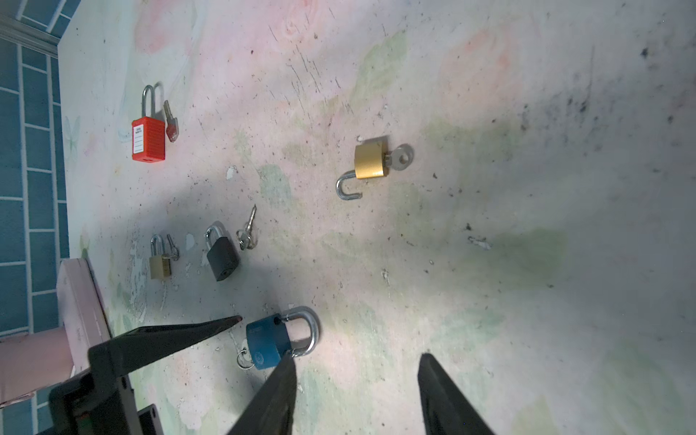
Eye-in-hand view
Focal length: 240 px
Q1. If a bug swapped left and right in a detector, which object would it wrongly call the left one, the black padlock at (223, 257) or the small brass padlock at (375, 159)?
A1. the small brass padlock

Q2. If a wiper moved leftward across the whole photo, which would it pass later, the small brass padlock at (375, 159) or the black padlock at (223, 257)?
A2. the black padlock

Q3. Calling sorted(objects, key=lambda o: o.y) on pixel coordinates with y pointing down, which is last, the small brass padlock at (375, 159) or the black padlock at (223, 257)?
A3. the black padlock

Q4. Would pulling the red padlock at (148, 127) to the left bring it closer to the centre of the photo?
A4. no

